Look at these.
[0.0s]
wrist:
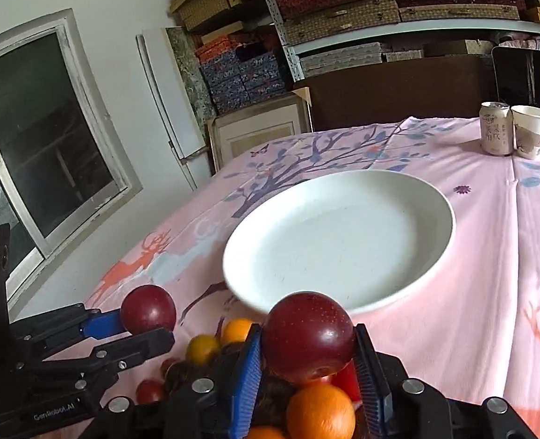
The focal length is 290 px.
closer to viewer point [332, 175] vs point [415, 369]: point [415, 369]
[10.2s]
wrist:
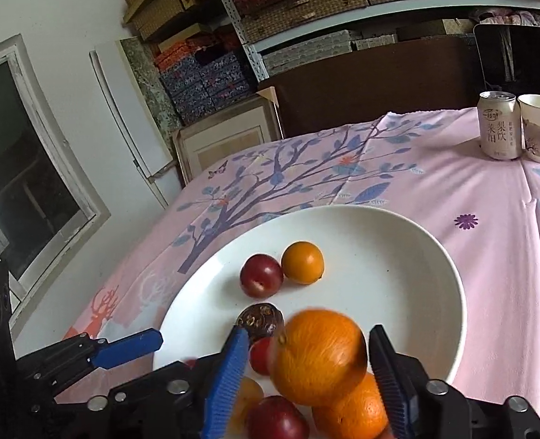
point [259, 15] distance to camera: 1017 millimeters
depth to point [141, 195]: 1433 millimeters
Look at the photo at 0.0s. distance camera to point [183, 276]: 395 millimeters
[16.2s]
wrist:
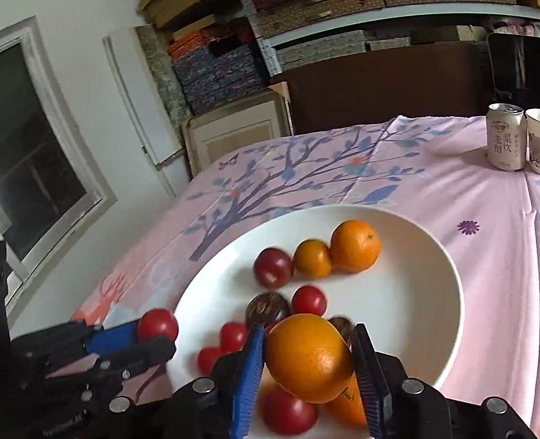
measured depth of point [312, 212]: 320 millimeters
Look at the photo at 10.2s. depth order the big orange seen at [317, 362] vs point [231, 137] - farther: point [231, 137]
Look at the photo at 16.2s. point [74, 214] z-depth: 1184 millimeters
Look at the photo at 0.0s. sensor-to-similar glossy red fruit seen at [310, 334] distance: 98 millimeters
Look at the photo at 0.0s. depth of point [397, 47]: 1084 millimeters
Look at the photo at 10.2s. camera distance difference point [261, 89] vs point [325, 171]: 776 millimeters
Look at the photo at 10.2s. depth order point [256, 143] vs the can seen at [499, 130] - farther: point [256, 143]
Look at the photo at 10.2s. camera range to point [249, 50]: 1160 millimeters
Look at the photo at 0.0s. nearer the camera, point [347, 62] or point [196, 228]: point [196, 228]
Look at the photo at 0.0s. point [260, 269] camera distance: 326 millimeters
